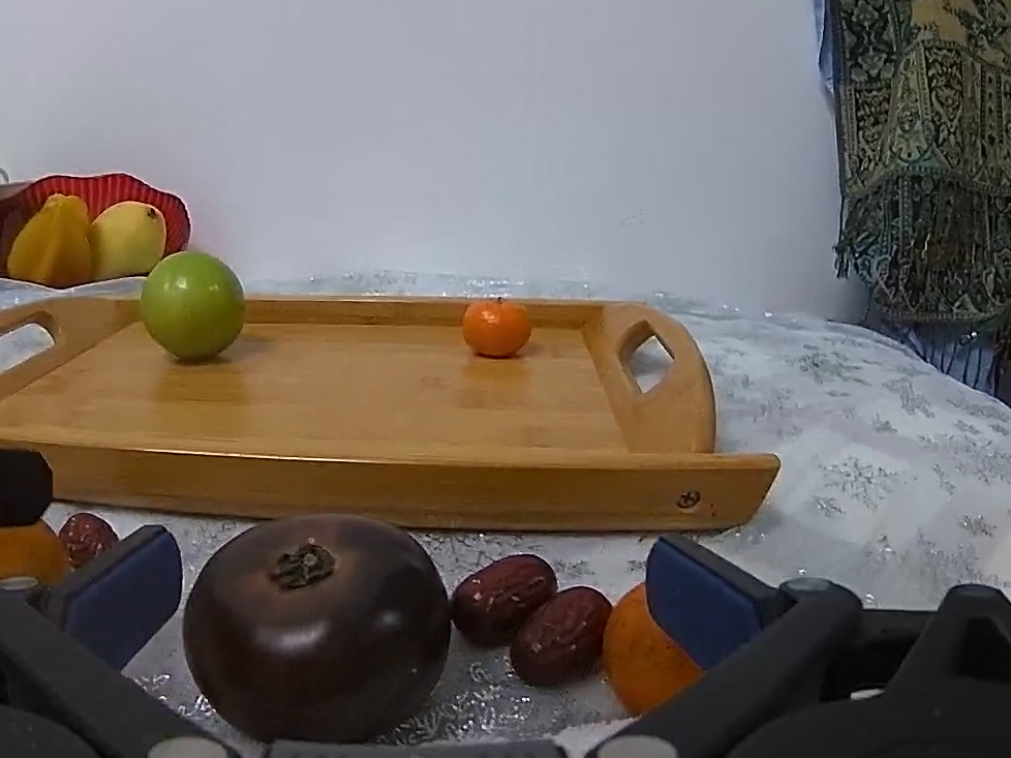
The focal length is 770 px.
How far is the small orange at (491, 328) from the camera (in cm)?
41.9
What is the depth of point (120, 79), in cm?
82.1
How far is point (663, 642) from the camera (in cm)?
16.3
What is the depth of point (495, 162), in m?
0.806
